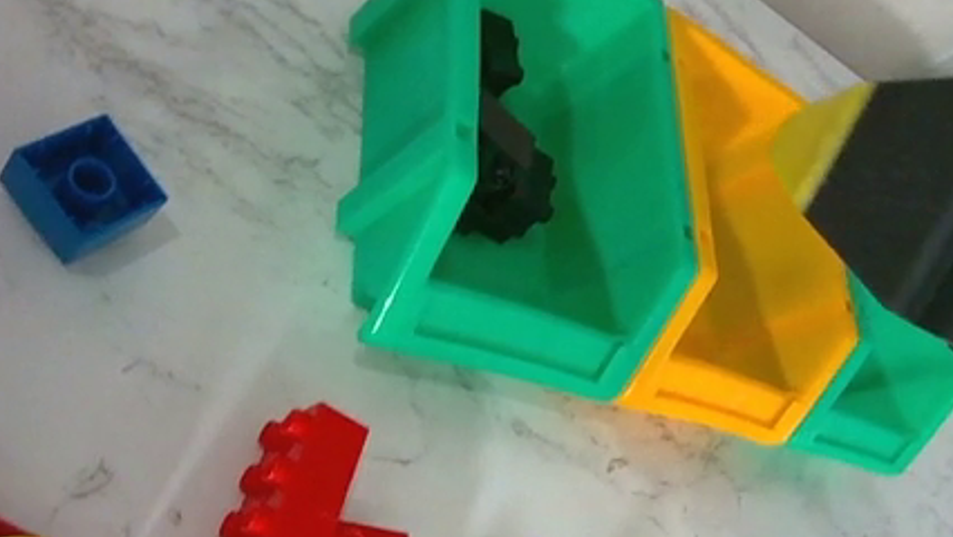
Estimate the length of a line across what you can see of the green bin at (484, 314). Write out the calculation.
True size ≈ 13.0 cm
Opposite edges: (364, 120), (679, 140)
Apparent size = √((679 − 364)² + (140 − 120)²) = 316 px
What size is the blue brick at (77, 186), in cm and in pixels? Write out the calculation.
True size ≈ 3.5 cm
Opposite edges: (30, 220), (131, 149)
Apparent size = √((131 − 30)² + (220 − 149)²) = 123 px
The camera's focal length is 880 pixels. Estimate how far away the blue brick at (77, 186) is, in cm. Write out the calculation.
Depth = focal length × true size / apparent size = 880 × 3.5 / 123 = 25.0 cm
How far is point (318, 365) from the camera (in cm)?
31.0
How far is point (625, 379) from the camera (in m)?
0.357
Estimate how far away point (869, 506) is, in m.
0.535
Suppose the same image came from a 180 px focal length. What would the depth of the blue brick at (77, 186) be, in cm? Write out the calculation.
Depth = focal length × true size / apparent size = 180 × 3.5 / 123 = 5.1 cm
